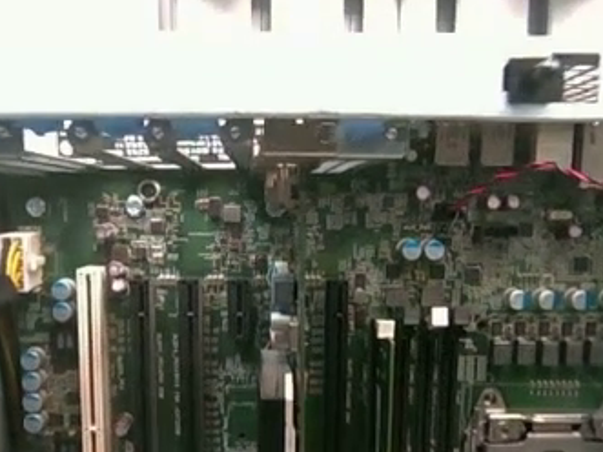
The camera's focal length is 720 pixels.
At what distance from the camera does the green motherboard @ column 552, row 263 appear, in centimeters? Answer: 30.9
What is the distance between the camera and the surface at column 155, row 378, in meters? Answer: 0.299
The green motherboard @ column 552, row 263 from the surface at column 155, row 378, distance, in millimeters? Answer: 175
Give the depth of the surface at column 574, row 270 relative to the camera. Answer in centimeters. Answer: 30.9
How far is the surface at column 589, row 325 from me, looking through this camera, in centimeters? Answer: 31.0
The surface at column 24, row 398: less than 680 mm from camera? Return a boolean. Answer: true
